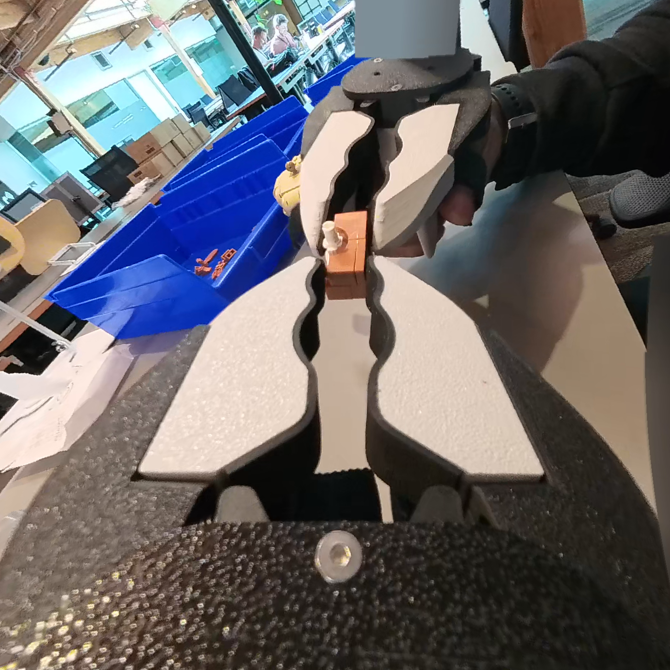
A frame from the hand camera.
Depth of the grey table near [532, 331] from the viewer? Give it in inches. A rough figure will do. -> 8
Can you tell how much farther the camera is from the spot at [646, 202] than from the spot at [331, 269]? Give it in inches. A rough figure will do. -> 8
Depth to the spot at [285, 637], please. Give it in inches. A rough figure will do. -> 2
Which of the two, the spot at [487, 168] or the spot at [287, 212], is further from the camera? -> spot at [287, 212]
Distance of the spot at [110, 371] from the lens? Give it in inches. A rough figure will do. -> 17
